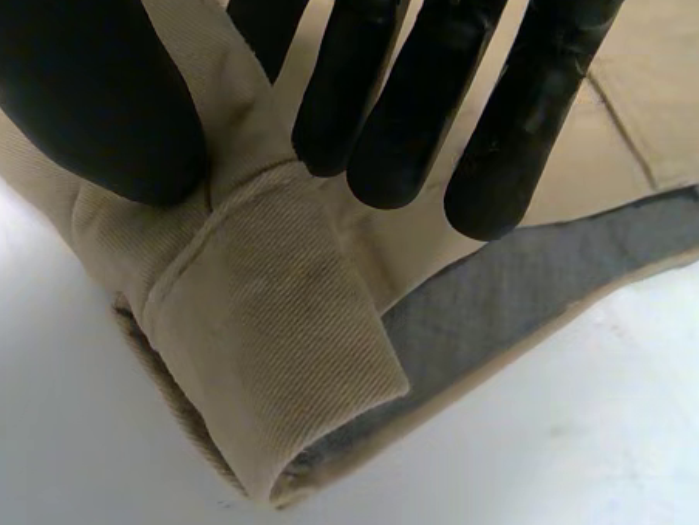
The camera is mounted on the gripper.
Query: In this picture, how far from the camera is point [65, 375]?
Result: About 0.128 m
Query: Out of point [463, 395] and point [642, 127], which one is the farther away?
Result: Point [642, 127]
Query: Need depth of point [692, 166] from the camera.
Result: About 0.255 m
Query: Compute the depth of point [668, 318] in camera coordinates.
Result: About 0.219 m
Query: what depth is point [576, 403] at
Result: About 0.186 m
